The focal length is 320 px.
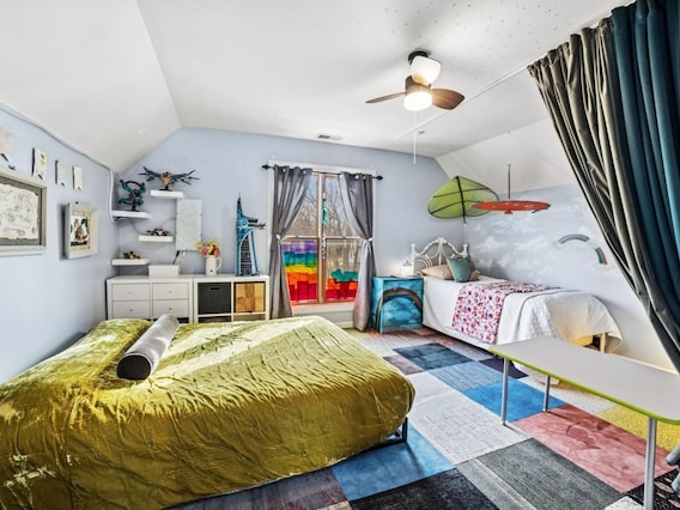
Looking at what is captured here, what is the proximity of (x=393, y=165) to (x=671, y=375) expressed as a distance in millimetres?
3795

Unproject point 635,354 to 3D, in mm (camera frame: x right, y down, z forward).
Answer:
(3205, 1086, 3500)

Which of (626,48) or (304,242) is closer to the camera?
(626,48)

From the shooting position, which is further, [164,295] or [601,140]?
[164,295]

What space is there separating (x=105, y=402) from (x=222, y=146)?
3.25 m

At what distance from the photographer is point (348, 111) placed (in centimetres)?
334

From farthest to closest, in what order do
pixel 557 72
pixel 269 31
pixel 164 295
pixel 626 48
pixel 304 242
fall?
pixel 304 242 → pixel 164 295 → pixel 269 31 → pixel 557 72 → pixel 626 48

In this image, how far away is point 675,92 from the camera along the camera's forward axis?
126 cm

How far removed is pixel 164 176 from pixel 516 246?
4697mm

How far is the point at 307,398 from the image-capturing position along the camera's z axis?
1630 mm

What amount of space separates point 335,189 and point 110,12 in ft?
10.3

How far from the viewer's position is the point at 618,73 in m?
1.39

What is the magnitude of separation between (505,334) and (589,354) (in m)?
1.21

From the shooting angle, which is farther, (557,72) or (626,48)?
(557,72)

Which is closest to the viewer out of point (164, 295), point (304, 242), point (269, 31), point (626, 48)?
point (626, 48)

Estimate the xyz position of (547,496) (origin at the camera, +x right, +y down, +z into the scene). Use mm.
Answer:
(1053, 1225, 1629)

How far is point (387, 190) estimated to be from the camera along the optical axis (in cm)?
482

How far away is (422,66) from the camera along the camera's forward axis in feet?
7.49

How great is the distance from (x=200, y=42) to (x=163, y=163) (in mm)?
1937

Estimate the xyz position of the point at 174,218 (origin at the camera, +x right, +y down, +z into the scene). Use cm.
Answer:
(-198, -44, 376)

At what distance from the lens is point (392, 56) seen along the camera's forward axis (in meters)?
2.33

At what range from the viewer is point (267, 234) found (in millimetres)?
4187

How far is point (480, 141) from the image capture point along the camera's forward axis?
427cm
